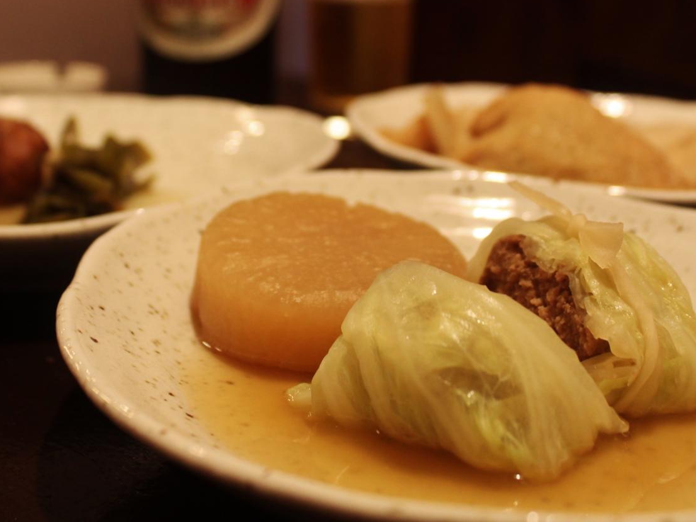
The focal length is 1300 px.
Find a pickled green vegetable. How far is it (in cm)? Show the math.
Location: (87, 178)
Endpoints: (23, 216), (146, 149)
Span in the image = √((146 − 23)² + (216 − 149)²) = 140 px
Real span ≈ 5.5 cm
Depth = focal length × real span ÷ span in the image = 1300 × 5.5 ÷ 140 = 51.1 cm
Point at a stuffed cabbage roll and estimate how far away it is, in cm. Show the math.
Location: (460, 376)
Endpoints: (340, 337), (626, 430)
Span in the image = √((626 − 340)² + (430 − 337)²) = 301 px
Real span ≈ 8.3 cm
Depth = focal length × real span ÷ span in the image = 1300 × 8.3 ÷ 301 = 35.8 cm
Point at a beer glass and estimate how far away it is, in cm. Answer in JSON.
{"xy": [357, 22], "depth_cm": 75.1}
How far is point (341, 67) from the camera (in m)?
0.760
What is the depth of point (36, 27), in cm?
101.5
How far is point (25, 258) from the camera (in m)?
0.422
